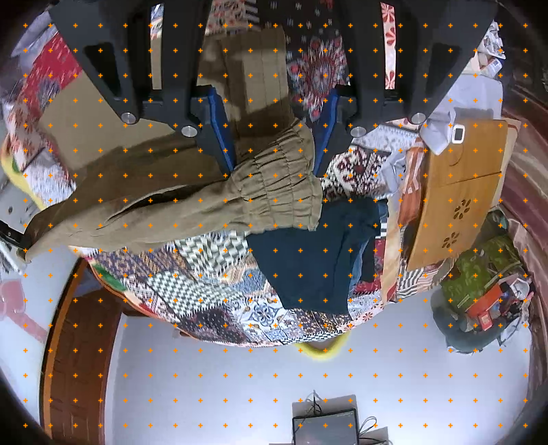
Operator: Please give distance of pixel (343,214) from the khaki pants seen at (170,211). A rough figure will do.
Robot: 297 mm
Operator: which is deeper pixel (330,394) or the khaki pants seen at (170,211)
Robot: pixel (330,394)
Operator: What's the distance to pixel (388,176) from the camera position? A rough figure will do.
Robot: 381 mm
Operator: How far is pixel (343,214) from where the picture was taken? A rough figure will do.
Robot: 352 mm
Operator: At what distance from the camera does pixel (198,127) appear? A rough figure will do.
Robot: 70 mm
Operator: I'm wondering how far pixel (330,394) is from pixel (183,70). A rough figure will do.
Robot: 1543 mm
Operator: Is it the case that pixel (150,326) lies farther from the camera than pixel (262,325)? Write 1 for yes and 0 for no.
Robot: 1
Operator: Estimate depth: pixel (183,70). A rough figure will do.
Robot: 45 mm
